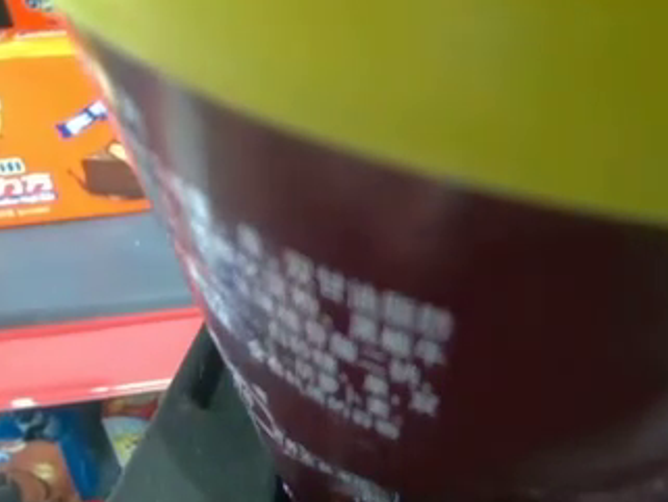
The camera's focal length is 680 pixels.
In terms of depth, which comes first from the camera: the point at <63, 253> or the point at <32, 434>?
point at <63, 253>

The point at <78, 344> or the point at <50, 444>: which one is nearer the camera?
point at <78, 344>

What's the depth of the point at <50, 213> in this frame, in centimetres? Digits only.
38.4

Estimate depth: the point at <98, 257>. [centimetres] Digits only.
36.7

